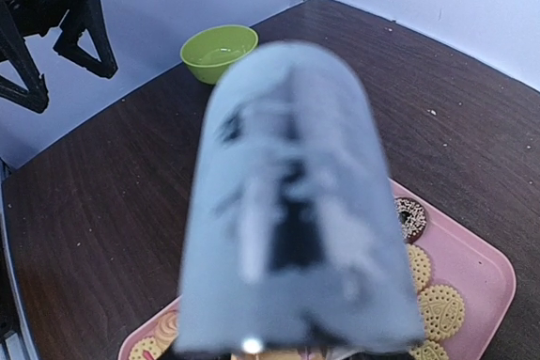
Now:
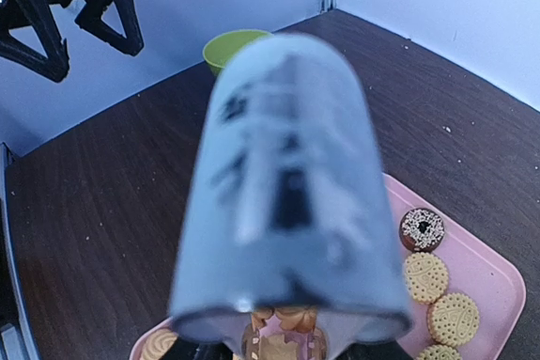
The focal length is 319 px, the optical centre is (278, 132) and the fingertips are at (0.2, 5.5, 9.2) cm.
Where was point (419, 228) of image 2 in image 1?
[400, 219]
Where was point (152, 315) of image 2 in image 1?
[139, 315]
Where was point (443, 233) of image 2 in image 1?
[425, 223]
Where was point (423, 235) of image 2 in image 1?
[403, 226]
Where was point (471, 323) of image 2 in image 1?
[456, 316]
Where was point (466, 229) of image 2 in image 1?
[450, 217]
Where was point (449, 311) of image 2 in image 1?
[432, 304]
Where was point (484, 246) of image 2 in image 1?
[470, 234]
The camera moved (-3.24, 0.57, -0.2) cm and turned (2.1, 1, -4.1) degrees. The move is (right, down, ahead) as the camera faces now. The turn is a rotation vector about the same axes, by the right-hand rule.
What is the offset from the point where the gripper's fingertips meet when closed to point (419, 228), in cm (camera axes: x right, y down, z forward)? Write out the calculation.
Match in image 1: (400, 219)
Lens distortion: too large to triangulate
Depth ≈ 26.4 cm
Right of the camera ≈ 12.9 cm
Down from the camera ≈ 8.8 cm
From the fingertips = (right, down, depth) − fingertips = (12.9, 8.8, 26.4) − (0.2, 5.5, 9.2) = (12.7, 3.3, 17.2) cm
Would the fingertips close on that exact spot? no
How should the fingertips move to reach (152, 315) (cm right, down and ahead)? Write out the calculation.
Match in image 1: (139, 315)
Lens distortion: too large to triangulate
Depth ≈ 23.0 cm
Right of the camera ≈ -10.9 cm
Down from the camera ≈ 15.8 cm
From the fingertips = (right, down, depth) − fingertips = (-10.9, 15.8, 23.0) − (0.2, 5.5, 9.2) = (-11.1, 10.3, 13.8) cm
Would the fingertips close on that exact spot? no
